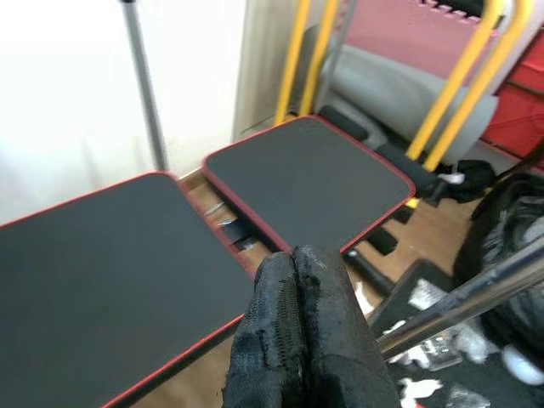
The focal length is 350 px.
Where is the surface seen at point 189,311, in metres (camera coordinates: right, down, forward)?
(-0.091, 0.118, 0.368)

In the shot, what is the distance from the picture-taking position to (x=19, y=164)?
2.198 ft

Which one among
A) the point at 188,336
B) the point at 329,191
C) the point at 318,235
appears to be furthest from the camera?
the point at 329,191

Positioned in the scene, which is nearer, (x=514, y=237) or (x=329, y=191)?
(x=329, y=191)

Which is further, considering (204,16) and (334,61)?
(334,61)

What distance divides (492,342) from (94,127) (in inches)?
43.55

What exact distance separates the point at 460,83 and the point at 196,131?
2.518ft

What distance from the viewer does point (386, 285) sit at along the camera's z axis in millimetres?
923

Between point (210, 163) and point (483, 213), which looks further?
point (483, 213)

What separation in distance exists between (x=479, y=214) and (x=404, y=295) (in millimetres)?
421

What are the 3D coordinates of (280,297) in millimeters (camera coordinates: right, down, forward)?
(1, 21, 74)

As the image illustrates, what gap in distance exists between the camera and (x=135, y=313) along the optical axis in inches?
14.15

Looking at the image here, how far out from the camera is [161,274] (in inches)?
15.50

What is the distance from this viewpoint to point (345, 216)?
0.510m

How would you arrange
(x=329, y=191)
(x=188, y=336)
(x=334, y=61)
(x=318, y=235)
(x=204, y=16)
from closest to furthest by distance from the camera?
(x=188, y=336) → (x=318, y=235) → (x=329, y=191) → (x=204, y=16) → (x=334, y=61)

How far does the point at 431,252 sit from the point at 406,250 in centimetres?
8.6

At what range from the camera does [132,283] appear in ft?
1.250

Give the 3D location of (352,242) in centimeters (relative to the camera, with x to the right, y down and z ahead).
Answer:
(10.8, 5.7, 47.8)

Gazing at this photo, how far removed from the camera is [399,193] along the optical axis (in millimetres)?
573

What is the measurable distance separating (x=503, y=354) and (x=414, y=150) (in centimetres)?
63.4

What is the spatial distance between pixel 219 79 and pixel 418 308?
2.761ft

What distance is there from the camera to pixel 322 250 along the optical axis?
88 millimetres

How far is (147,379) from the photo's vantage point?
31.6 cm
